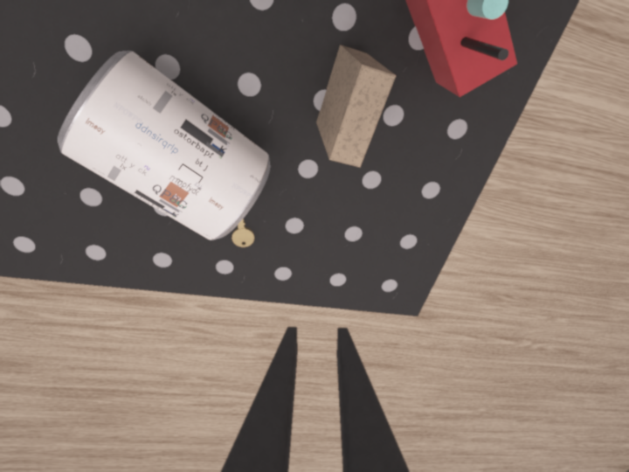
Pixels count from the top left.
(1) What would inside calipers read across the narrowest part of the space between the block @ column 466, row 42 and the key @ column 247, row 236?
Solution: Approx. 18.0cm
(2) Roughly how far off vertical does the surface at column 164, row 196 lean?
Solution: Approx. 72 deg
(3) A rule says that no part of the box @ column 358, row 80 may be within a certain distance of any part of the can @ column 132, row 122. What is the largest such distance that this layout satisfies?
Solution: Approx. 3.8cm
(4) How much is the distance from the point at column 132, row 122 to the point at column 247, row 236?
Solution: Approx. 14.7cm
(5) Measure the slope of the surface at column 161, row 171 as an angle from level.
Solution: Approx. 4 deg
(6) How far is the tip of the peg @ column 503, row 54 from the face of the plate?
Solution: Approx. 4.6cm
